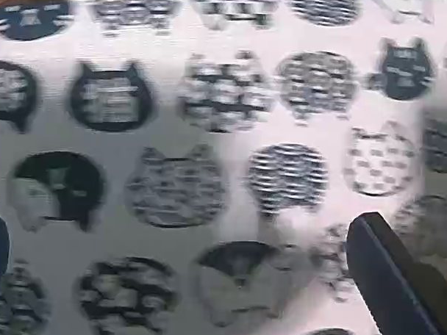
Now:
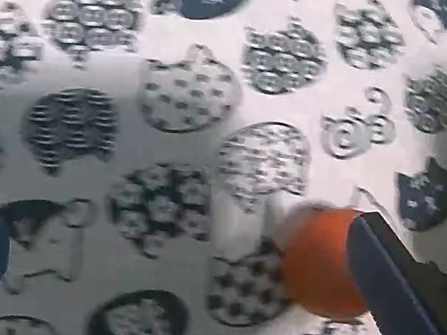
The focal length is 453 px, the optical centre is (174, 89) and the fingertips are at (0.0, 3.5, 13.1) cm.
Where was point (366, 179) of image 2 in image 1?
out of view
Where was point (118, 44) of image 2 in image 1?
[335, 110]
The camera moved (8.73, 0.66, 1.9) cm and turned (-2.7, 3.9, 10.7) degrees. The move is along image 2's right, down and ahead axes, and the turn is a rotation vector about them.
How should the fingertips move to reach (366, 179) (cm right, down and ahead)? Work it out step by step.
Same point in image 1: out of view, so can't triangulate
Depth ≈ 19.2 cm
Right of the camera ≈ 8.8 cm
Down from the camera ≈ 4.1 cm
From the fingertips = (right, down, depth) - fingertips = (8.8, 4.1, 19.2) - (0.0, 3.5, 13.1) = (8.8, 0.6, 6.1) cm
If I closed now, would that point be between the fingertips? no
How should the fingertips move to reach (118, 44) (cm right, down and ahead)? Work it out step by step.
Same point in image 1: (335, 110)
Lens distortion: small
Without the rotation = (335, 110) rotated by (2.7, -3.9, -10.7) degrees = (300, 62)
Disparity in x = 300 - 118 = 182 px
Pixels from centre = 300 - 174 = 126 px
Depth = (focal length * move right - pixels from centre * move ahead) / disparity = (453 * 8.73 - 126 * 1.9) / 182 = (3954.69 - 239.4) / 182 = 3715.29 / 182 = 20.4 cm
Right of the camera = (x - centre x) * depth / focal length = (118 - 174) * 20.4 / 453 = -2.5 cm
Down from the camera = (y - centre y) * depth / focal length = (44 - 89) * 20.4 / 453 = -2.0 cm
From the fingertips = (right, down, depth) - fingertips = (-2.5, -2.0, 20.4) - (0.0, 3.5, 13.1) = (-2.5, -5.5, 7.3) cm
If I closed now, would that point be between the fingertips? no
